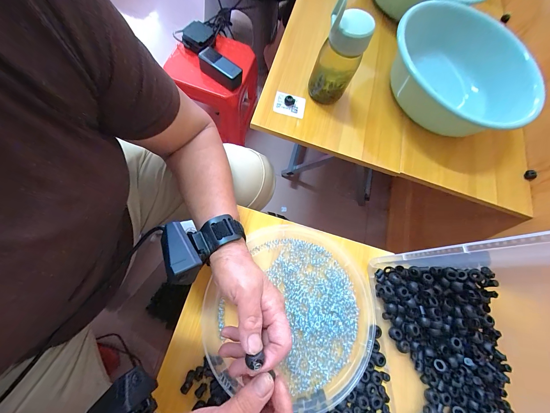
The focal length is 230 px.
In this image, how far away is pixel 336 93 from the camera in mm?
429

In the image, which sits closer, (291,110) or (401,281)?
(401,281)

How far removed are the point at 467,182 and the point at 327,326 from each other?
1.353ft

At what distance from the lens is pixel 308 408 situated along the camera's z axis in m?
0.292

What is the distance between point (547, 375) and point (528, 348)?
0.031m

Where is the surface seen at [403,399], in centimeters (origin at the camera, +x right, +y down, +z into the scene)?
(17.7, 26.6, 32.2)

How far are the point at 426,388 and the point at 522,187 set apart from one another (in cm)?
47.9

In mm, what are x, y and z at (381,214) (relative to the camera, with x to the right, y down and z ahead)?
(506, 36, 1111)

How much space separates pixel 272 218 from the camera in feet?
1.225

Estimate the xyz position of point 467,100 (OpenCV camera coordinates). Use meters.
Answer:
(0.430, -0.236, 0.523)

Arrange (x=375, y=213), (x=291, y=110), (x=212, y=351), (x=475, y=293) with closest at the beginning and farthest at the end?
(x=212, y=351) → (x=475, y=293) → (x=291, y=110) → (x=375, y=213)

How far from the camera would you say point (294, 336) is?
318 millimetres

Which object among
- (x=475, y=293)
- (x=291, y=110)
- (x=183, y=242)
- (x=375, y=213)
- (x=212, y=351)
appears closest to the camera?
(x=183, y=242)

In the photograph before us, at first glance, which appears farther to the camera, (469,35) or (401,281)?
(469,35)

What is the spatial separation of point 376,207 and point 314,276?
2.865 feet

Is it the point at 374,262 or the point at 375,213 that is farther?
the point at 375,213

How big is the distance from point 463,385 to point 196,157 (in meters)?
0.483

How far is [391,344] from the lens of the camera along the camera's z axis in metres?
0.342

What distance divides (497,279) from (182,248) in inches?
16.63

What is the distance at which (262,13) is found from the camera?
75.8 cm

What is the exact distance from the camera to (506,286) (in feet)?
1.058

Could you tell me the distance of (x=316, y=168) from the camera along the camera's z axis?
2.757 ft

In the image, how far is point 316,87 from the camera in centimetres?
43.5
